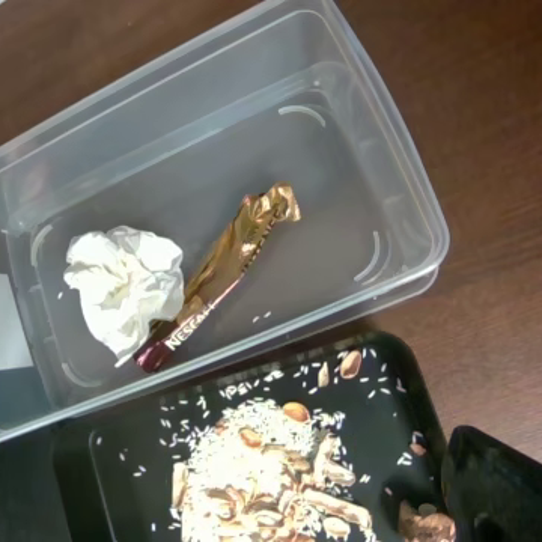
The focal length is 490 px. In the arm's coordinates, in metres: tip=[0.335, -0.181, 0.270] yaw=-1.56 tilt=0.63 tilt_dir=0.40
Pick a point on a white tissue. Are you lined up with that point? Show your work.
White tissue: at (124, 273)
Where the gripper would land if lowered vertically: (309, 371)
Offset right in the image ≈ -0.127 m
Offset up in the image ≈ 0.069 m
Image right, in the arm's axes = (cos(yaw), sin(yaw)) = (cos(-1.56), sin(-1.56)) = (0.011, -1.000)
Image up, in the arm's axes = (-sin(yaw), cos(yaw)) = (1.000, 0.011)
Move = offset right · image right + offset up · image up = -0.127 · (0.011, -1.000) + 0.069 · (1.000, 0.011) = (0.068, 0.128) m
New position = tip + move = (0.335, -0.181) + (0.068, 0.128) = (0.403, -0.053) m
Length of the move = √(0.068² + 0.128²) = 0.145 m
Lined up (within 0.02 m)? 0.145 ≥ 0.02, so no
